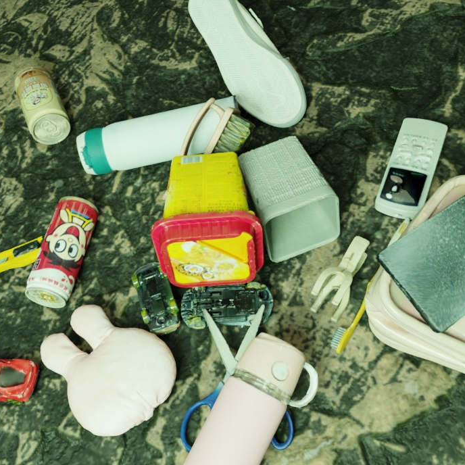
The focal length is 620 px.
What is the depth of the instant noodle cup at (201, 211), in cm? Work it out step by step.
Edges: (207, 153), (207, 286)
Physical size ≈ 14.7 cm
Size in the image = 286 - 153 = 133 px
Depth = focal length * physical size / size in the image = 620 * 14.7 / 133 = 68.5 cm
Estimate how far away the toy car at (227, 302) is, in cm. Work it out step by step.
Edges: (180, 311), (273, 301)
Physical size ≈ 10.6 cm
Size in the image = sqrt((273 - 180)^2 + (311 - 301)^2) = 94 px
Depth = focal length * physical size / size in the image = 620 * 10.6 / 94 = 69.9 cm
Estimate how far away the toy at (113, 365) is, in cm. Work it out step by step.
Edges: (74, 310), (162, 403)
Physical size ≈ 14.0 cm
Size in the image = sqrt((162 - 74)^2 + (403 - 310)^2) = 128 px
Depth = focal length * physical size / size in the image = 620 * 14.0 / 128 = 67.8 cm
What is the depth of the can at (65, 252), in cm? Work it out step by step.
Edges: (83, 198), (42, 305)
Physical size ≈ 14.2 cm
Size in the image = sqrt((83 - 42)^2 + (305 - 198)^2) = 115 px
Depth = focal length * physical size / size in the image = 620 * 14.2 / 115 = 76.6 cm
